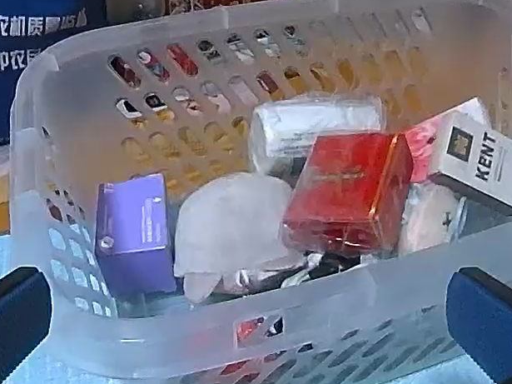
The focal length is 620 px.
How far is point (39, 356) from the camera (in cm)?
30.1
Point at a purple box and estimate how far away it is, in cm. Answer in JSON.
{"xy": [133, 224], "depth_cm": 31.0}
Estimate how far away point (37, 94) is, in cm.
27.3
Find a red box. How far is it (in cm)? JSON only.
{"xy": [346, 190], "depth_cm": 27.9}
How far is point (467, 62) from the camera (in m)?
0.363
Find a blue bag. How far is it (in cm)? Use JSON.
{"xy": [22, 17], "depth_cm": 81.6}
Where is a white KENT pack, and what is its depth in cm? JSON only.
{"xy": [485, 164], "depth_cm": 29.5}
